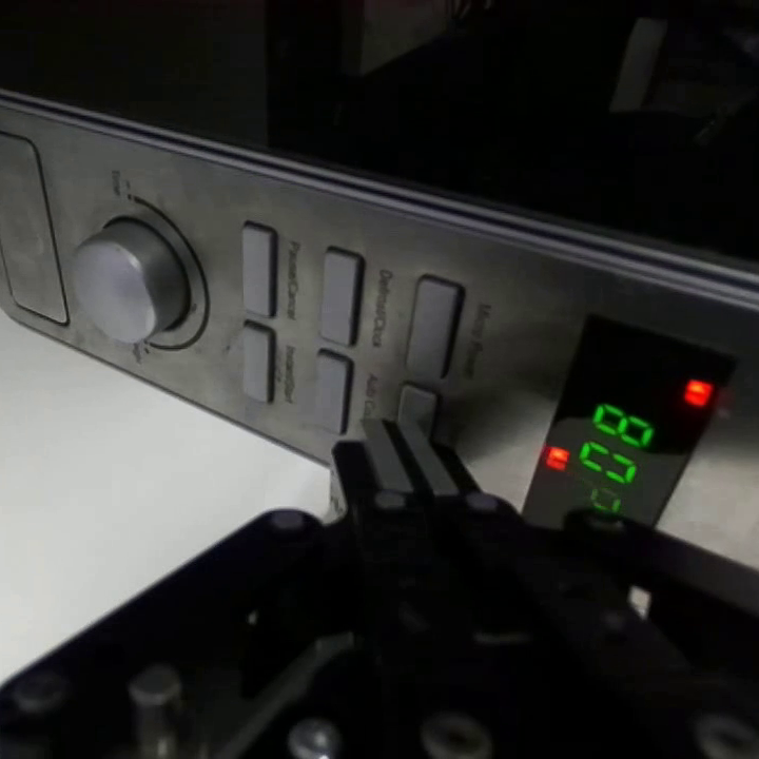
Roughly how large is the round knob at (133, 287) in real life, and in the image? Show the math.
True span: about 2.9 cm
Opposite edges: (95, 234), (164, 330)
Apparent span = sqrt((164 - 95)^2 + (330 - 234)^2) = 118 px
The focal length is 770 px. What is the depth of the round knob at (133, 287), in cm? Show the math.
Depth = focal length * true span / apparent span = 770 * 2.9 / 118 = 18.9 cm
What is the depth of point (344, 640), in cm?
12.7
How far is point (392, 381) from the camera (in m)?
0.173
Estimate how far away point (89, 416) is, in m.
0.353
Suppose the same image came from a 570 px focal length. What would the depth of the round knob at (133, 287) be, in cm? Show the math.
Depth = focal length * true span / apparent span = 570 * 2.9 / 118 = 14.0 cm
